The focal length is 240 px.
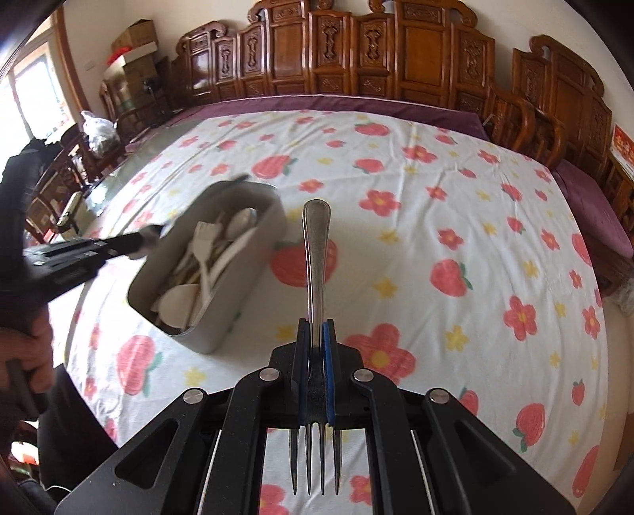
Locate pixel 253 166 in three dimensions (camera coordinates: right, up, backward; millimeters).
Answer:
(-117, 189, -420)

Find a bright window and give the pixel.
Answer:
(23,99)

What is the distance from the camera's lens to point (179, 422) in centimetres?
5.3

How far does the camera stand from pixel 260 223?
24.8cm

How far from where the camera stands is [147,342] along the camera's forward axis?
235 millimetres

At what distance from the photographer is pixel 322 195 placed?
13.60 inches

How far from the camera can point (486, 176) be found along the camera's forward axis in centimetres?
35.2

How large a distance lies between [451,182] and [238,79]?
145.7cm

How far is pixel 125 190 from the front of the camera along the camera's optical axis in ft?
1.567

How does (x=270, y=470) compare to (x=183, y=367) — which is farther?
(x=183, y=367)

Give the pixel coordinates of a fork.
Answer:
(317, 252)

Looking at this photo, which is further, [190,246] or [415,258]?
[190,246]

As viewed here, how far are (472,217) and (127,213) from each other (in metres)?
0.648

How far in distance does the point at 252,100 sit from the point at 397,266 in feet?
4.384

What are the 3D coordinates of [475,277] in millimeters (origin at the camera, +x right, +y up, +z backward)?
(186, -12, -241)

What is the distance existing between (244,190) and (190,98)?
1.722 m

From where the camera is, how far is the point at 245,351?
224 millimetres

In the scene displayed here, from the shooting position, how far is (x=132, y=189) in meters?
0.469

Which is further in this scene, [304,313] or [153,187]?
[153,187]
